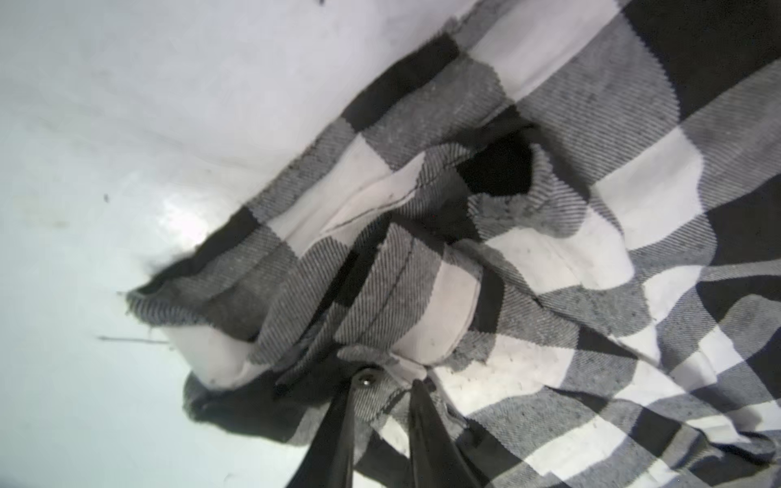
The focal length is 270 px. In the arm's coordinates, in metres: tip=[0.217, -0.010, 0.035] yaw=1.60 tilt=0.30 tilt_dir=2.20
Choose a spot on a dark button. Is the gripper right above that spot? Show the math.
Dark button: pixel (366, 377)
Spot straight below the gripper: (382, 397)
Gap right in the picture ≈ -0.006 m
Gap up in the picture ≈ 0.010 m
Picture right, in the arm's axes = (cos(yaw), sin(yaw)) = (cos(1.60), sin(1.60)) = (-0.029, 1.000)
Picture up, in the arm's axes = (-sin(yaw), cos(yaw)) = (-1.000, -0.029)
Move = gap right × picture right + gap up × picture up = -0.006 × (-0.029, 1.000) + 0.010 × (-1.000, -0.029) = (-0.010, -0.006) m
Goal = tip + move = (0.217, -0.010) + (-0.010, -0.006) = (0.207, -0.016) m
Distance to move = √((-0.010)² + (-0.006)²) = 0.012 m
Lined up (within 0.02 m)? 0.012 < 0.02, so yes
